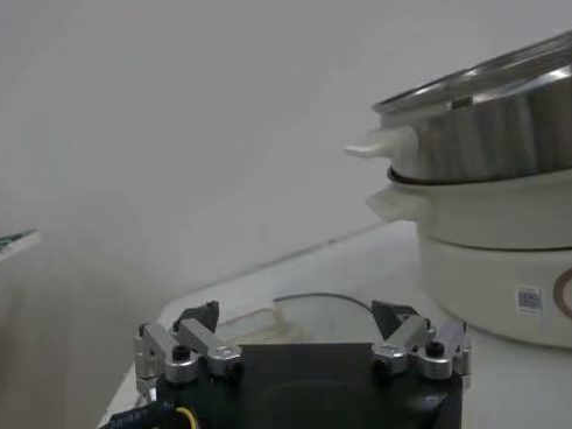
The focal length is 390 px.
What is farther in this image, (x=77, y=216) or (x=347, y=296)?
(x=77, y=216)

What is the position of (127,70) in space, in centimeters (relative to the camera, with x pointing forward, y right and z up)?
(63.6, -26.6, 24.1)

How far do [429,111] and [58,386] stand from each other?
86.4 centimetres

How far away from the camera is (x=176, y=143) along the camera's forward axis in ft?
2.184

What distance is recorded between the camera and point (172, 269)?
0.717 metres

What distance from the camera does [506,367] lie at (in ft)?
0.969

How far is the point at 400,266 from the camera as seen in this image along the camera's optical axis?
52.7 cm

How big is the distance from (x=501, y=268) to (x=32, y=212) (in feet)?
2.431

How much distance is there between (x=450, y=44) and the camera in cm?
64.6

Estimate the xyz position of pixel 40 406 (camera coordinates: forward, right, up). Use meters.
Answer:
(0.775, -0.516, -0.402)

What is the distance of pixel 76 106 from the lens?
25.42 inches

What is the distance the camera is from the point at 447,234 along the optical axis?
1.054ft

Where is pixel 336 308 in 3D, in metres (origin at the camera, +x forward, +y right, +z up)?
(0.474, 0.061, -0.115)

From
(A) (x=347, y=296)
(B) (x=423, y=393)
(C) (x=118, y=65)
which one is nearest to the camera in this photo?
(B) (x=423, y=393)

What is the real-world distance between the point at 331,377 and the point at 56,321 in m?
0.761

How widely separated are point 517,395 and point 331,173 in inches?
18.46

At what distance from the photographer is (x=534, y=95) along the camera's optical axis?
0.779 ft

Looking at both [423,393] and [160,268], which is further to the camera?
[160,268]

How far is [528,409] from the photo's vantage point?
25.7 cm

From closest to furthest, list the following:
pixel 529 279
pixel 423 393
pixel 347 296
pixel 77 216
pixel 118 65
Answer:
pixel 423 393, pixel 529 279, pixel 347 296, pixel 118 65, pixel 77 216

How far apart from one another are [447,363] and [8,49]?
0.778m

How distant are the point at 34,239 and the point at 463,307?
602 millimetres
